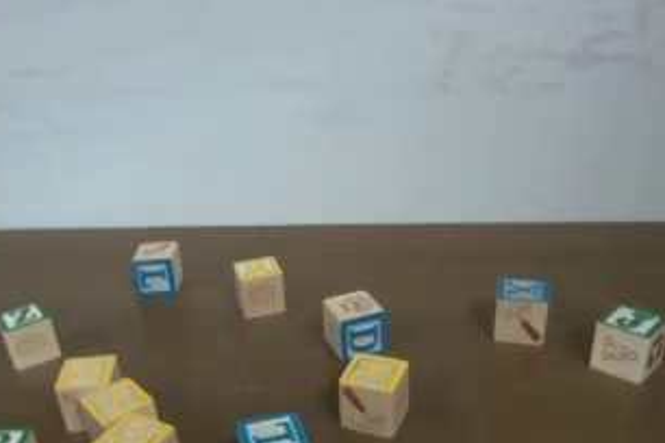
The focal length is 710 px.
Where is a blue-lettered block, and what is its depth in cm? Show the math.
Pixel: (159, 252)
Edges: (157, 242), (157, 296)
Size in pixels = 296 - 242 = 54 px
True size ≈ 4.2 cm
Depth = focal length · true size / size in pixels = 710 · 4.2 / 54 = 55.2 cm
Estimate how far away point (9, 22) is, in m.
0.600
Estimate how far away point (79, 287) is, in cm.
57.2
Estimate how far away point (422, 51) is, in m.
0.557
